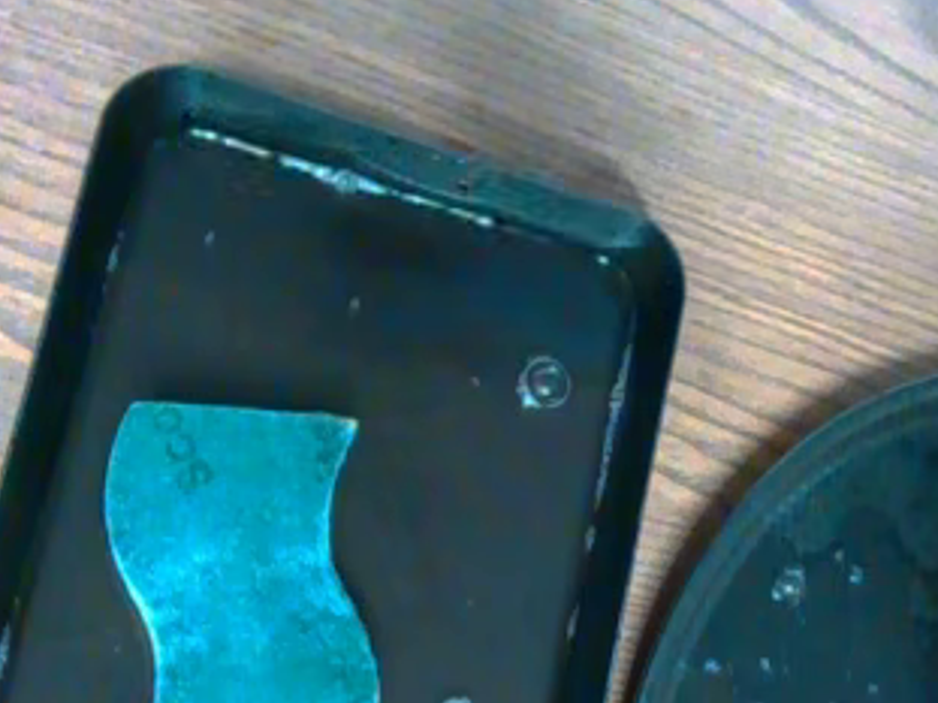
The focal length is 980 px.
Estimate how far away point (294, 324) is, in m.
0.328
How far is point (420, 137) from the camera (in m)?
0.351
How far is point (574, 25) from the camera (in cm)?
37.2
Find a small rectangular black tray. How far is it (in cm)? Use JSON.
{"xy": [318, 270], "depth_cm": 33.1}
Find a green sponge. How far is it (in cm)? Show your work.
Pixel: (218, 469)
Edges: (138, 605), (342, 586)
Span in pixels = √((342 - 138)² + (605 - 586)²) = 205 px
Physical span ≈ 6.0 cm
Distance from the camera = focal length × physical span / span in pixels = 980 × 6.0 / 205 = 28.7 cm
